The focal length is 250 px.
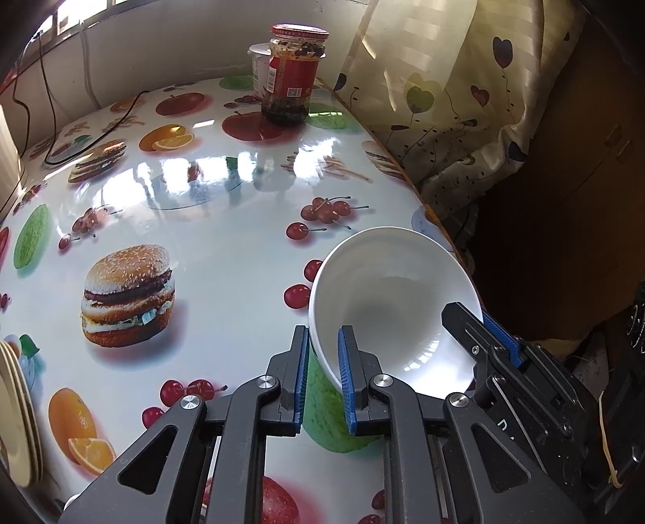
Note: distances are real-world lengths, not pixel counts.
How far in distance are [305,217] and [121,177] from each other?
0.21 meters

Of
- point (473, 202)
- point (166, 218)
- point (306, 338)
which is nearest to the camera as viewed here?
point (306, 338)

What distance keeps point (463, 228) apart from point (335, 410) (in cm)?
59.0

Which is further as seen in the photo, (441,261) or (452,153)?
(452,153)

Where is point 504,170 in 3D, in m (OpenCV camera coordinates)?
(0.366, -0.198, 0.361)

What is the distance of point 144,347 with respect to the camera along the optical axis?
135 mm

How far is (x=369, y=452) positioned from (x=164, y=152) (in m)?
0.35

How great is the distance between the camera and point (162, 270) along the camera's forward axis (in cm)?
16.4

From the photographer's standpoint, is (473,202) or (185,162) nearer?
(185,162)

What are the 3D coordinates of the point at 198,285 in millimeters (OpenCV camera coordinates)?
(-90, 11, 166)

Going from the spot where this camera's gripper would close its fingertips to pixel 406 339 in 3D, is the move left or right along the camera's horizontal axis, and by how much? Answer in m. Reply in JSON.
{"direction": "right", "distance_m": 0.058}

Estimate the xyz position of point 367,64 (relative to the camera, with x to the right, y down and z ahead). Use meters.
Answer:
(0.086, -0.373, 0.328)

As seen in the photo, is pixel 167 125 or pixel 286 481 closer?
pixel 286 481

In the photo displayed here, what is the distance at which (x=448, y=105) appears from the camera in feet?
1.11

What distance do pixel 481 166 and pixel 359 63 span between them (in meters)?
0.30

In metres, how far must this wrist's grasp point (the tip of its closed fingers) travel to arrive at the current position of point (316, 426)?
0.07

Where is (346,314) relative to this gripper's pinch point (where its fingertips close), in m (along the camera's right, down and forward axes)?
(0.016, -0.009, 0.014)

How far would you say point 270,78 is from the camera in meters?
0.23

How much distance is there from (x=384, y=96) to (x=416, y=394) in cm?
46.0

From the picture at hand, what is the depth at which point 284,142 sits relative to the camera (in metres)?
0.26

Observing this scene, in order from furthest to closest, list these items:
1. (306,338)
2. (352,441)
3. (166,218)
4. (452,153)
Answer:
(452,153) → (166,218) → (352,441) → (306,338)

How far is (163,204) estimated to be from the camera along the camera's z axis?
0.19 metres

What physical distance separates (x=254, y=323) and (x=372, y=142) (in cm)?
27.6

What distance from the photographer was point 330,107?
333mm

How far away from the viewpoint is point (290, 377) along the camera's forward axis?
0.267ft

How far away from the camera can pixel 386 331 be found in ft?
0.52

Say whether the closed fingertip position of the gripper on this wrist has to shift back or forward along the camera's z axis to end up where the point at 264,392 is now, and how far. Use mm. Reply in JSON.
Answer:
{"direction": "back", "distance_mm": 58}
